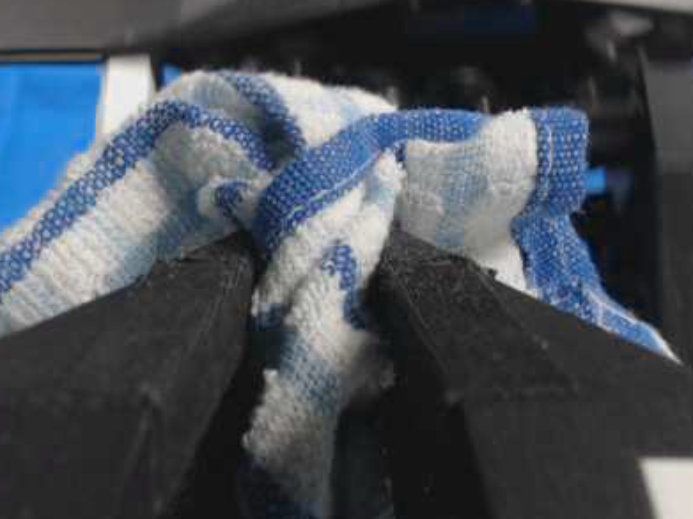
The distance between the lens and the spot at x=36, y=0 is 757 mm.
Comparing the spot at x=68, y=2 and the spot at x=123, y=252, the smaller distance from the camera belongs to the spot at x=123, y=252.
The distance from the camera to the spot at x=84, y=289 comes out to 140 mm.
The spot at x=68, y=2 and the spot at x=688, y=397 are 718 mm apart.
In this photo, of the spot at x=688, y=397 and the spot at x=110, y=0, the more distant one is the spot at x=110, y=0.
